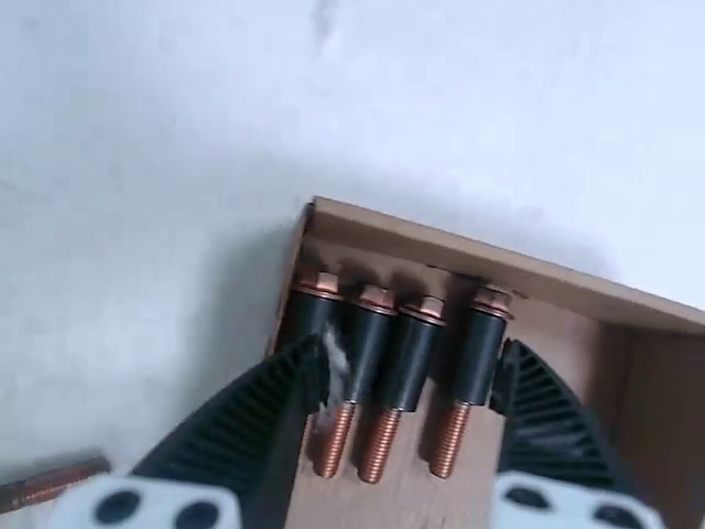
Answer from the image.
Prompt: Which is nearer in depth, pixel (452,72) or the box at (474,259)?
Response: The box at (474,259)

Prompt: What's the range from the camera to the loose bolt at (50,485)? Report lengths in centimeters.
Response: 17.0 cm

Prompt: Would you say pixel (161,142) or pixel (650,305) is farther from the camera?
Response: Pixel (161,142)

